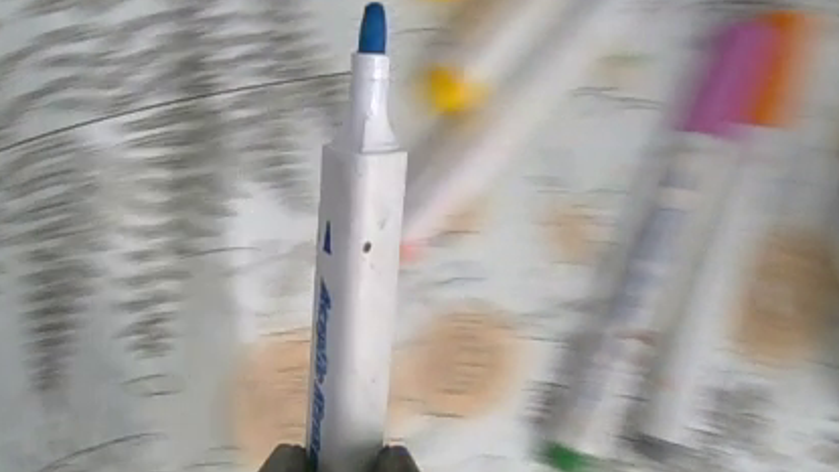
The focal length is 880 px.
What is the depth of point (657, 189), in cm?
22.7
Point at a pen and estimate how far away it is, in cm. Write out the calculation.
Pixel: (359, 154)
Edges: (314, 339), (392, 345)
Span in the image = √((392 − 314)² + (345 − 339)²) = 78 px
Real span ≈ 1.2 cm
Depth = focal length × real span / span in the image = 880 × 1.2 / 78 = 13.5 cm
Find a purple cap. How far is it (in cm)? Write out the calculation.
Pixel: (746, 39)
Edges: (709, 132), (754, 19)
Span in the image = √((754 − 709)² + (132 − 19)²) = 122 px
Real span ≈ 3.1 cm
Depth = focal length × real span / span in the image = 880 × 3.1 / 122 = 22.4 cm
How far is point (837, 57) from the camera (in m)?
0.24
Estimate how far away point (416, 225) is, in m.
0.19
